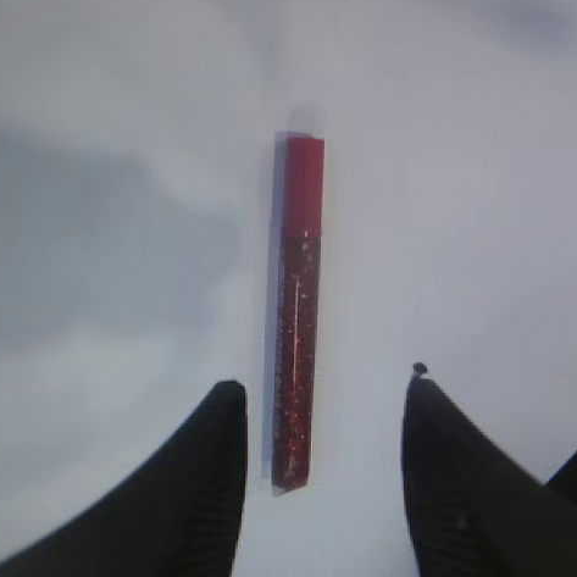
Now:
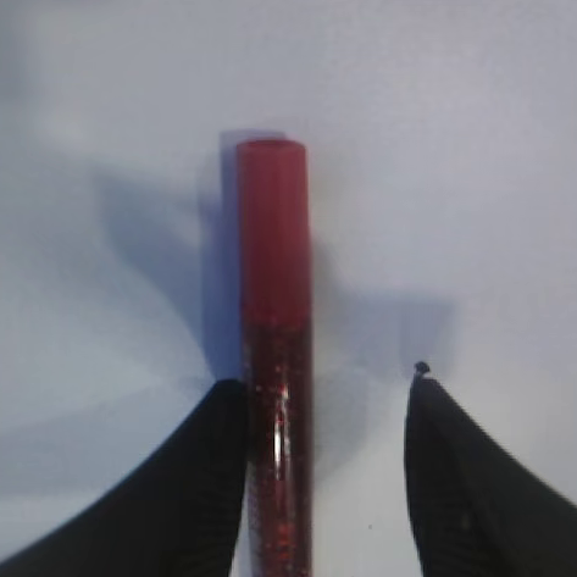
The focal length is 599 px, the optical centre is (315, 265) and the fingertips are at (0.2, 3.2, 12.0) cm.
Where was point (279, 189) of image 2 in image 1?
[310, 162]
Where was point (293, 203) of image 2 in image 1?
[316, 172]
